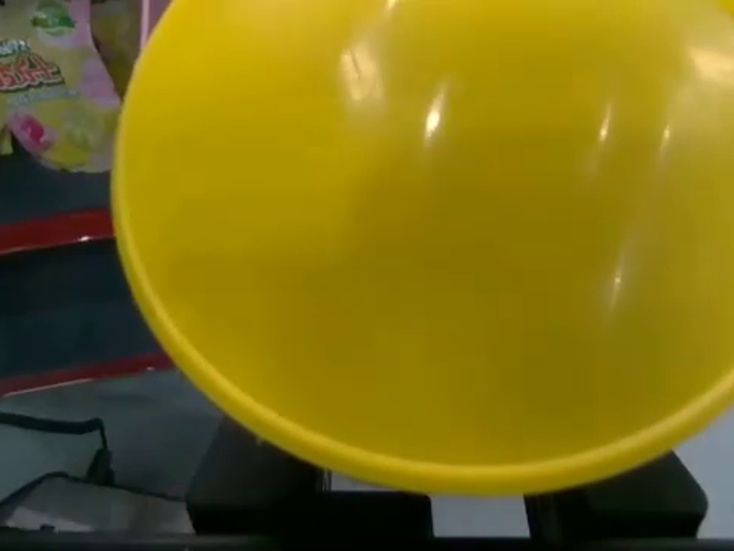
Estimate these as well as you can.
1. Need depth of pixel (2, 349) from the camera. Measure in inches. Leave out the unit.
37.5
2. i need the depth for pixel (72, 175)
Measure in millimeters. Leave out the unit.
636
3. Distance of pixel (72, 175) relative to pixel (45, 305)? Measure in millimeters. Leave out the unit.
467
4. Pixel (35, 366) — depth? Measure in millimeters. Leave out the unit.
948
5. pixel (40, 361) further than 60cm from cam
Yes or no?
yes
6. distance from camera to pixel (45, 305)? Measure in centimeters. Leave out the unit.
98.1
